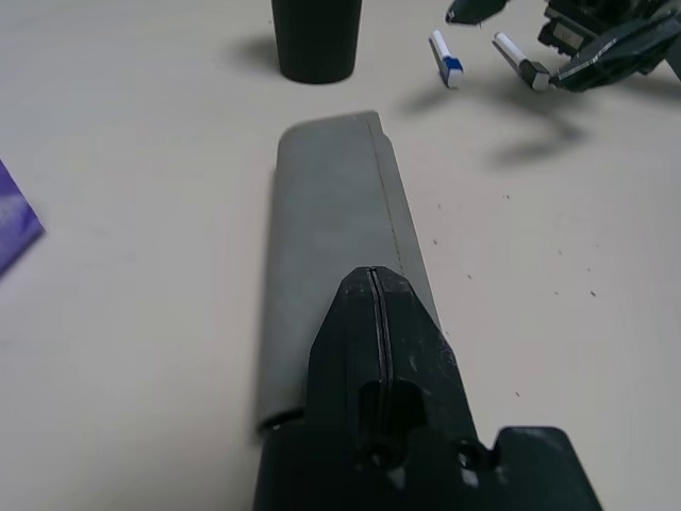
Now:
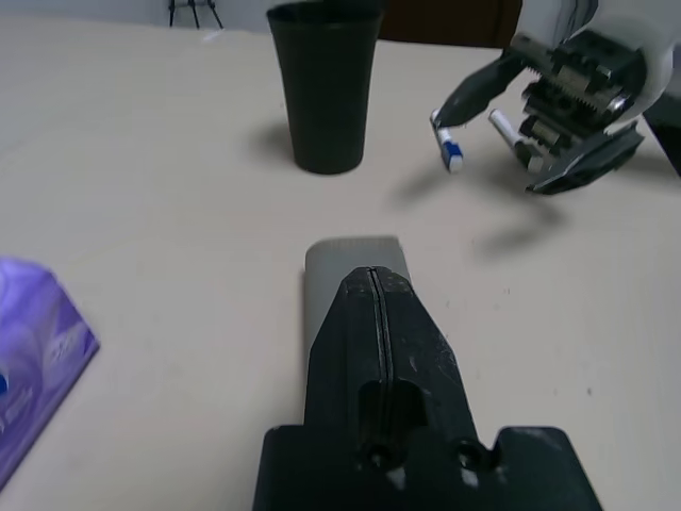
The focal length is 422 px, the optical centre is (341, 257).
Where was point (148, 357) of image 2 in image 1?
[101, 246]
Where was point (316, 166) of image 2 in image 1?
[303, 76]
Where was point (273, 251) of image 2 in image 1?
[253, 151]
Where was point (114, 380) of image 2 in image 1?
[58, 268]
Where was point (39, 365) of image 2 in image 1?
out of view
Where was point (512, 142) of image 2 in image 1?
[517, 62]
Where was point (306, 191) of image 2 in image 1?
[293, 98]
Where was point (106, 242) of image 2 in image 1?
[62, 136]
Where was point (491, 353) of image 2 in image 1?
[494, 254]
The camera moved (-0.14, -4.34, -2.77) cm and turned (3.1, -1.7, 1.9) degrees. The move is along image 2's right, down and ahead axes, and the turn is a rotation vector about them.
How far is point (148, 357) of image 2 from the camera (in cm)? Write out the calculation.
In image 1: (101, 246)
Lens distortion: small
Corrected for the turn = (101, 246) rotated by (-3.1, 1.7, -1.9) degrees = (117, 276)
Shift in y = 276 - 357 = -81 px
Pixels from centre = 276 - 257 = 19 px
Depth = (focal length * move down - pixels from centre * move ahead) / shift = (422 * (-4.34) - 19 * (-2.77)) / (-81) = (-1831.48 - (-52.63)) / (-81) = -1778.85 / (-81) = 22.0 cm
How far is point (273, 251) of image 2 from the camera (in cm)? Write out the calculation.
In image 1: (253, 151)
Lens distortion: small
Corrected for the turn = (253, 151) rotated by (-3.1, 1.7, -1.9) degrees = (264, 178)
Shift in y = 178 - 251 = -73 px
Pixels from centre = 178 - 257 = -79 px
Depth = (focal length * move down - pixels from centre * move ahead) / shift = (422 * (-4.34) - (-79) * (-2.77)) / (-73) = (-1831.48 - 218.83) / (-73) = -2050.31 / (-73) = 28.1 cm
